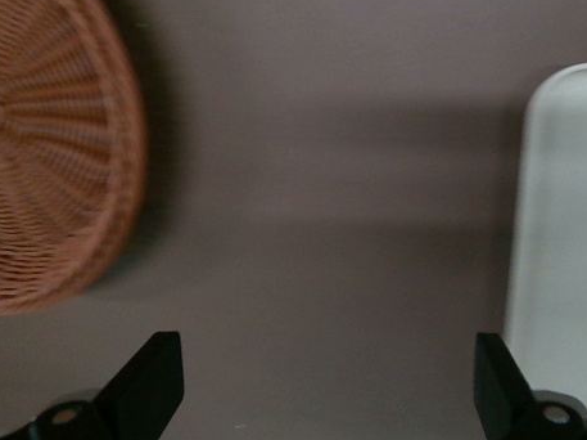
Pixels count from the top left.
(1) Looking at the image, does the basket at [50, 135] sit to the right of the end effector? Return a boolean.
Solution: False
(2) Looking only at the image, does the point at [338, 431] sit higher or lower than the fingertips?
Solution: The point at [338, 431] is lower in the image.
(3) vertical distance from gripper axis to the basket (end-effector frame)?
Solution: Jog 5.1 centimetres up.
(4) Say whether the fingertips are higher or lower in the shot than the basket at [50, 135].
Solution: The fingertips are lower in the shot.
